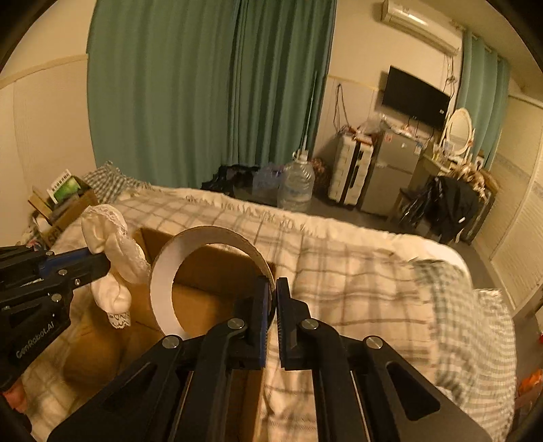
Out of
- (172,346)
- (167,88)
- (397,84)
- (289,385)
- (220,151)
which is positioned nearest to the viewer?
(172,346)

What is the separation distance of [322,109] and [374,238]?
1.68 m

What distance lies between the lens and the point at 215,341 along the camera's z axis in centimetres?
6.6

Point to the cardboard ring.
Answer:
[163, 272]

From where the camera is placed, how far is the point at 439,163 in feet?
4.76

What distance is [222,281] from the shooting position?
0.27m

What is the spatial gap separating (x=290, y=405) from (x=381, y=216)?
195.7 cm

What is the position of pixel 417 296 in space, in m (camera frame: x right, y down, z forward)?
(0.222, 0.104, 0.248)

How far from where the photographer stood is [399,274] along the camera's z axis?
31.6 centimetres

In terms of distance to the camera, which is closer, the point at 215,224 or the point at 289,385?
the point at 289,385

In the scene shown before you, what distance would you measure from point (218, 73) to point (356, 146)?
4.465ft

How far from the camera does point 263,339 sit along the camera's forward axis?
2.88 inches

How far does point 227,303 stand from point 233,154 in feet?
6.93

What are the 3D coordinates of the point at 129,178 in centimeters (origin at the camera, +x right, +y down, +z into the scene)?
(-45.8, -16.2, 54.8)

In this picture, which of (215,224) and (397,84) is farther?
(397,84)

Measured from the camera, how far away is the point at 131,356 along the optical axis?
0.20 metres

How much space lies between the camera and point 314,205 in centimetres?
181.6

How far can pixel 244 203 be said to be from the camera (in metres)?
0.62
